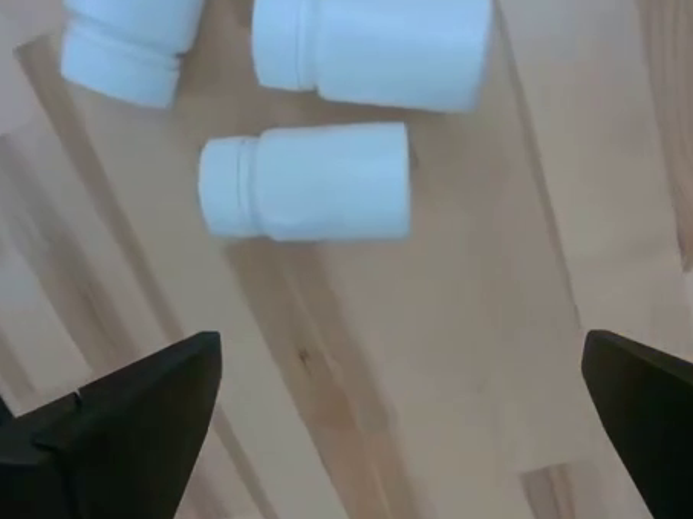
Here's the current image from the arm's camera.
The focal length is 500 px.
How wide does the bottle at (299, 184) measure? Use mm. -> about 37mm
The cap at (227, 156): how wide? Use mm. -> about 18mm
